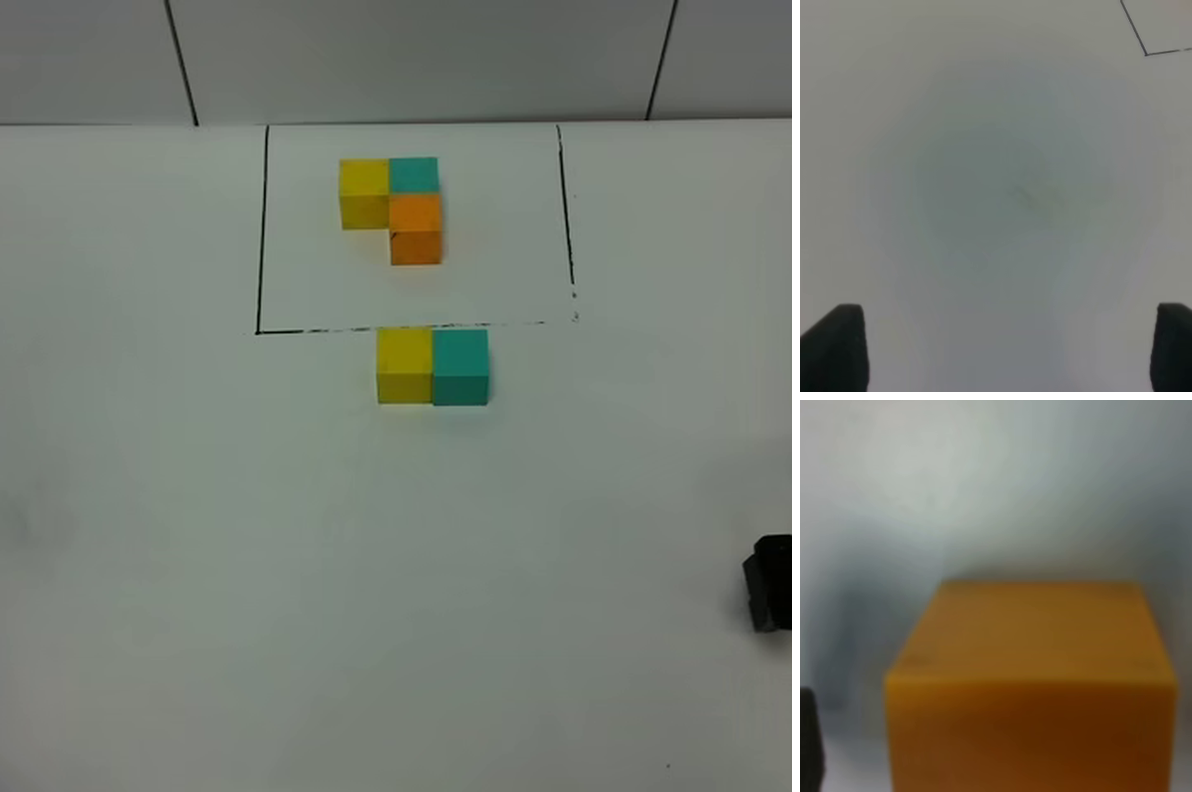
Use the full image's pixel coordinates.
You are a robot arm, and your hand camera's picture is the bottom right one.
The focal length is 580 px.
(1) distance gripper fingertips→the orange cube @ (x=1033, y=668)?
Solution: 3.8 cm
